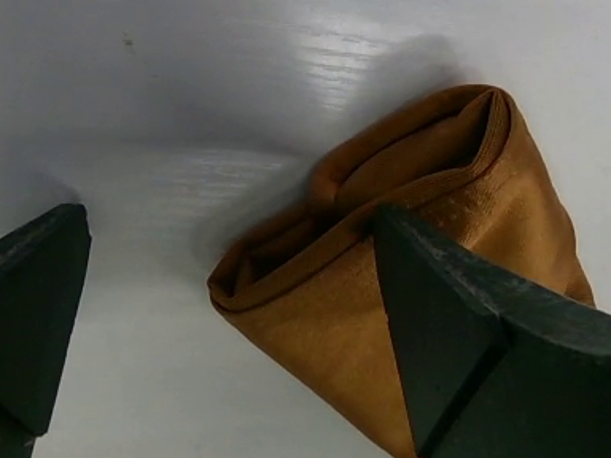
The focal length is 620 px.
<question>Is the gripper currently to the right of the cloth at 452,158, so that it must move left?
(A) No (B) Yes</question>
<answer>(A) No</answer>
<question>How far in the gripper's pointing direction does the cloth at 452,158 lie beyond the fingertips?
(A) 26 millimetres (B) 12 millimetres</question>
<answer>(B) 12 millimetres</answer>
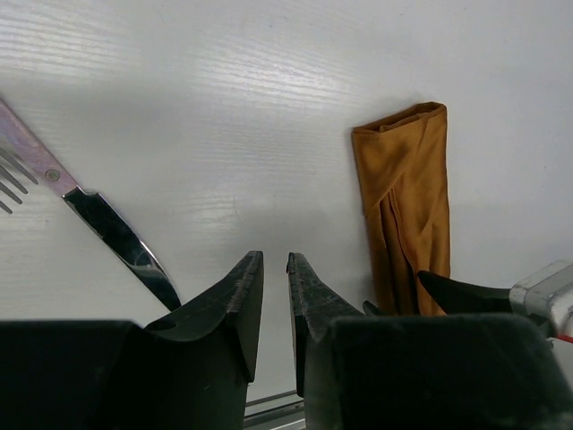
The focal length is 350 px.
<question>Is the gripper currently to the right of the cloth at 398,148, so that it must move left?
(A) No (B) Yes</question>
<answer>(A) No</answer>
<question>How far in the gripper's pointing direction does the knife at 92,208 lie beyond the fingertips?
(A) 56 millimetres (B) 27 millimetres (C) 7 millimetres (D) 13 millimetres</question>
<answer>(A) 56 millimetres</answer>
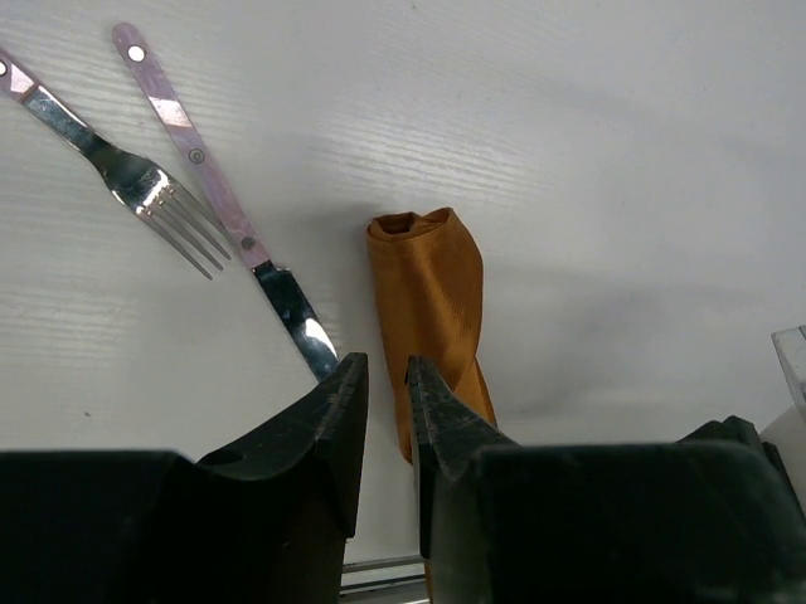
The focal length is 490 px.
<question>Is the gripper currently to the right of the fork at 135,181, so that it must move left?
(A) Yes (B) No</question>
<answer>(A) Yes</answer>
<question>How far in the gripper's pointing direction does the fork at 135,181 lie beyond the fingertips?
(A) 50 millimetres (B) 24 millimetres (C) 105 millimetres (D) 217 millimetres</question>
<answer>(C) 105 millimetres</answer>
